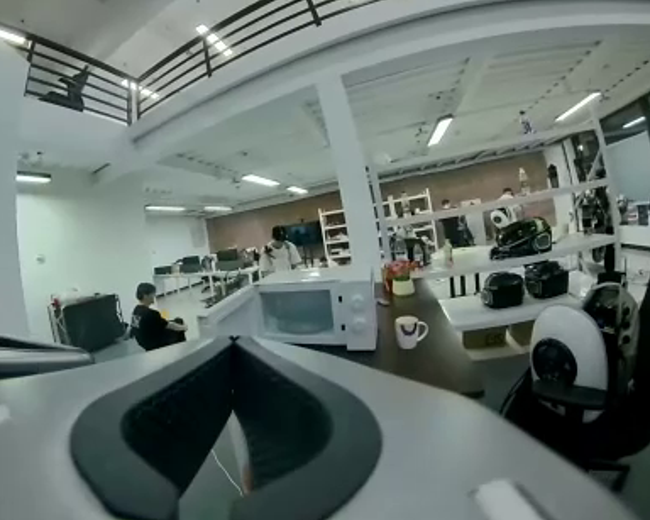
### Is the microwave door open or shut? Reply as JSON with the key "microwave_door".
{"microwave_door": "shut"}

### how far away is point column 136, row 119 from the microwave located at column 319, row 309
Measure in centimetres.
337

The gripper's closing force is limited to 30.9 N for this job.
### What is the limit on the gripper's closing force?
30.9 N

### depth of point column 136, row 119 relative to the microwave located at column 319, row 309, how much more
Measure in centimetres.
141

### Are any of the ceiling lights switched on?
Yes, several are lit.

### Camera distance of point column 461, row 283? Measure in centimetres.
375

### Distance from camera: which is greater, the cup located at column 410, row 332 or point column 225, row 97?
point column 225, row 97

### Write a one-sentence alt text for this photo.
A wide-angle view of a bright open workspace with a few people, desks, shelves and kitchen items, seen past a dark gripper.

